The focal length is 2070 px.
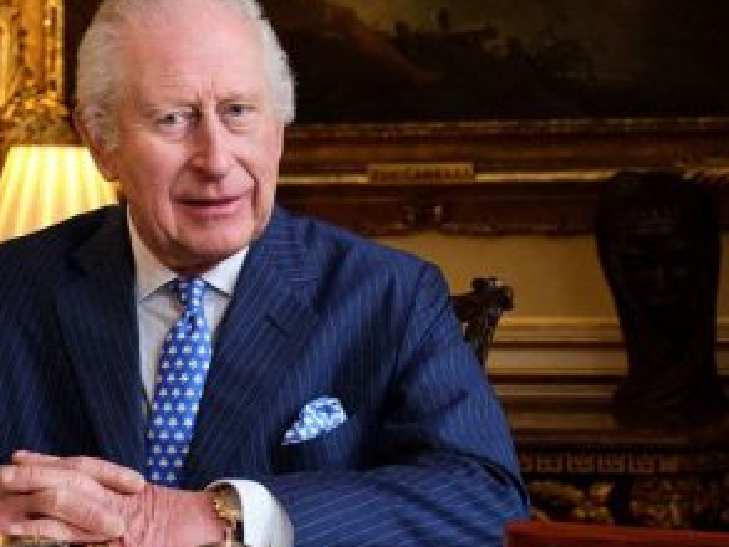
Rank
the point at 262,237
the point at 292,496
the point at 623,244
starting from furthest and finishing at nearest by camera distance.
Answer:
the point at 623,244, the point at 262,237, the point at 292,496

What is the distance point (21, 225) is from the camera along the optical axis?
4934 mm

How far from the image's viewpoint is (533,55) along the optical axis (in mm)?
5325

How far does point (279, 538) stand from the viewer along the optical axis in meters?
2.48

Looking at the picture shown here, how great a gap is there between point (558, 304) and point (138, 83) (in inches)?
104

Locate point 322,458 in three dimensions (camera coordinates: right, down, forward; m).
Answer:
(-0.06, 0.25, 2.82)

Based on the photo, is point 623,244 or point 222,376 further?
point 623,244

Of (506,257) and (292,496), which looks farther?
(506,257)

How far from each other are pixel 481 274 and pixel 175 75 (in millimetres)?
2634

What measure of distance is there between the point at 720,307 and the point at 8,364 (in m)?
2.72

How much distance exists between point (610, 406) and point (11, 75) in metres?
1.84

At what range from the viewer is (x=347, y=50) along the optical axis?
542 centimetres

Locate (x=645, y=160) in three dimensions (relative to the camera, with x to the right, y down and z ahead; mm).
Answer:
(709, -287, 5271)

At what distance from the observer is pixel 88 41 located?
118 inches

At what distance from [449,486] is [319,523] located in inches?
9.1

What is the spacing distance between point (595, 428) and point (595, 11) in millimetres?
1175

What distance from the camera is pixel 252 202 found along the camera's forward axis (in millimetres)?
2918

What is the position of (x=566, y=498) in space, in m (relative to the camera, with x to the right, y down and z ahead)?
(0.44, 0.49, 4.55)

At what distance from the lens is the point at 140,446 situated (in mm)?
2848

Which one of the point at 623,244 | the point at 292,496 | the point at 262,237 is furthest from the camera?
the point at 623,244

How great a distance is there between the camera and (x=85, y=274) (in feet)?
9.86

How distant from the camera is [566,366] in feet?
17.6

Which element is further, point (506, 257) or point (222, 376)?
point (506, 257)
